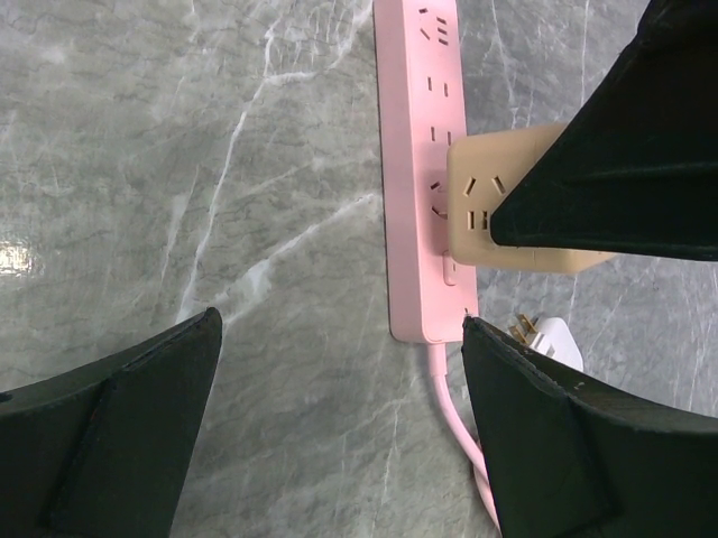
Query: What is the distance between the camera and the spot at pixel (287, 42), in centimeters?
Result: about 21.5 centimeters
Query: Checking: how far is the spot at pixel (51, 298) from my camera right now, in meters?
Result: about 0.147 meters
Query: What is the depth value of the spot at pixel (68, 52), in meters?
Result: about 0.157 meters
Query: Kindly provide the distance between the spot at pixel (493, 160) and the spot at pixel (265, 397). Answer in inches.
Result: about 5.4 inches
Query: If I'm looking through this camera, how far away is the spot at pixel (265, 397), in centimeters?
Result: about 19.0 centimeters
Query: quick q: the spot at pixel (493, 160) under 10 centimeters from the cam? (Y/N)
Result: N
